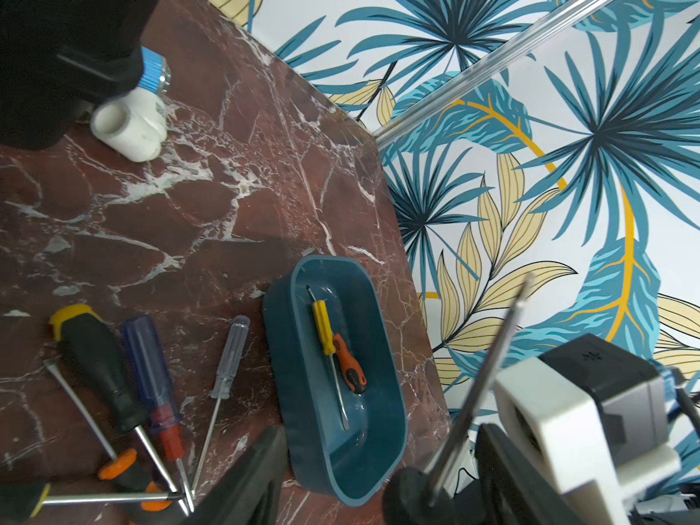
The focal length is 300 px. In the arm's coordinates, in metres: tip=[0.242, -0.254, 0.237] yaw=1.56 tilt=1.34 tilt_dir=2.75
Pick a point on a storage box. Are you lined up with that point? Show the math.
Storage box: pixel (276, 324)
Where the gripper would land, going straight down: (81, 475)
Error right in the image: about 0.093 m
Error up in the image: about 0.130 m
Image right, in the arm's axes = (cos(yaw), sin(yaw)) = (cos(1.56), sin(1.56)) = (0.011, 1.000)
Image up, in the arm's axes = (-sin(yaw), cos(yaw)) = (-1.000, 0.011)
Move = error right * image right + error up * image up = 0.093 * (0.011, 1.000) + 0.130 * (-1.000, 0.011) = (-0.129, 0.094) m
New position = tip + move = (0.242, -0.254) + (-0.129, 0.094) = (0.113, -0.160) m
Distance to move = sqrt((-0.129)^2 + 0.094^2) = 0.160 m
Lined up (within 0.02 m)? 0.160 >= 0.02, so no
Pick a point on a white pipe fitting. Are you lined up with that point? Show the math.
White pipe fitting: pixel (130, 130)
Where the gripper would land, going straight down: (81, 475)
Error right in the image: about -0.089 m (as if seen from straight overhead; perspective puts the point's pixel right of the landing spot)
Error up in the image: about 0.208 m
Image right, in the arm's axes = (cos(yaw), sin(yaw)) = (cos(1.56), sin(1.56)) = (0.011, 1.000)
Image up, in the arm's axes = (-sin(yaw), cos(yaw)) = (-1.000, 0.011)
Move = error right * image right + error up * image up = -0.089 * (0.011, 1.000) + 0.208 * (-1.000, 0.011) = (-0.209, -0.087) m
New position = tip + move = (0.242, -0.254) + (-0.209, -0.087) = (0.033, -0.341) m
Distance to move = sqrt((-0.209)^2 + (-0.087)^2) = 0.226 m
Lined up (within 0.02 m)? 0.226 >= 0.02, so no
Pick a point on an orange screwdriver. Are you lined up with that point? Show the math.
Orange screwdriver: pixel (351, 367)
Where the gripper would land, going straight down: (81, 475)
Error right in the image: about 0.230 m
Error up in the image: about 0.131 m
Image right, in the arm's axes = (cos(yaw), sin(yaw)) = (cos(1.56), sin(1.56)) = (0.011, 1.000)
Image up, in the arm's axes = (-sin(yaw), cos(yaw)) = (-1.000, 0.011)
Move = error right * image right + error up * image up = 0.230 * (0.011, 1.000) + 0.131 * (-1.000, 0.011) = (-0.128, 0.231) m
New position = tip + move = (0.242, -0.254) + (-0.128, 0.231) = (0.114, -0.023) m
Distance to move = sqrt((-0.128)^2 + 0.231^2) = 0.264 m
Lined up (within 0.02 m)? 0.264 >= 0.02, so no
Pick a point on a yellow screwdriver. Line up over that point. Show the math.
Yellow screwdriver: pixel (322, 320)
Where the gripper would land, going straight down: (81, 475)
Error right in the image: about 0.168 m
Error up in the image: about 0.170 m
Image right, in the arm's axes = (cos(yaw), sin(yaw)) = (cos(1.56), sin(1.56)) = (0.011, 1.000)
Image up, in the arm's axes = (-sin(yaw), cos(yaw)) = (-1.000, 0.011)
Move = error right * image right + error up * image up = 0.168 * (0.011, 1.000) + 0.170 * (-1.000, 0.011) = (-0.168, 0.170) m
New position = tip + move = (0.242, -0.254) + (-0.168, 0.170) = (0.074, -0.084) m
Distance to move = sqrt((-0.168)^2 + 0.170^2) = 0.239 m
Lined up before the move (within 0.02 m)? 0.239 >= 0.02, so no
